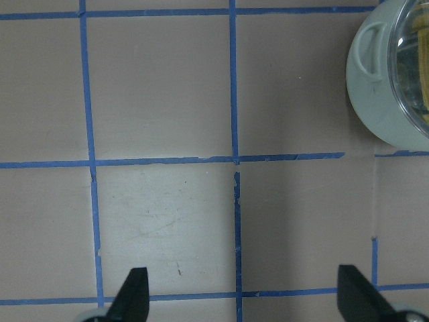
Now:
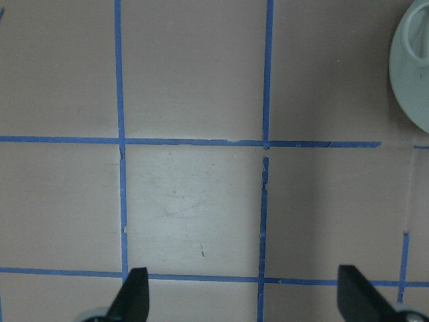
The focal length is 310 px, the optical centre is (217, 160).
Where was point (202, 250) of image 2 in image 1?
[179, 268]
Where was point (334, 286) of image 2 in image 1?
[310, 295]
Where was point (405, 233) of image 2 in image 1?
[373, 239]
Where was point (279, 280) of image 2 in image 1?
[257, 293]
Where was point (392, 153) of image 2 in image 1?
[355, 163]
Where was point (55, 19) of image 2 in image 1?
[20, 45]
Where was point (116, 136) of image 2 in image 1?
[87, 158]
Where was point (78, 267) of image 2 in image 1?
[51, 295]
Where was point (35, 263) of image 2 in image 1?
[4, 294]
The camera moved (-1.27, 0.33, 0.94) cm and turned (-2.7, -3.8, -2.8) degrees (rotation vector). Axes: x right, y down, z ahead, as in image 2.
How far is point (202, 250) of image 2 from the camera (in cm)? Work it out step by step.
Match in image 1: (179, 268)
Lens distortion: small
With the camera's turn undone = (179, 268) rotated by (2.7, 3.8, 2.8) degrees = (195, 250)
Disparity in x = 195 − 202 = -7 px, too small to triangulate
Estimated depth ≈ 53.6 cm
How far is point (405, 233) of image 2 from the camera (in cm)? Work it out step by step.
Match in image 1: (373, 239)
Lens distortion: small
With the camera's turn undone = (373, 239) rotated by (2.7, 3.8, 2.8) degrees = (394, 234)
Disparity in x = 394 − 405 = -11 px
Pixels from centre = 394 − 217 = 177 px
Depth = (focal length × move right − pixels from centre × move ahead) ÷ disparity = (310 × (-1.27) − 177 × 0.94) ÷ (-11) = (-393.7 − 166.38) ÷ (-11) = -560.08 ÷ (-11) = 50.9 cm
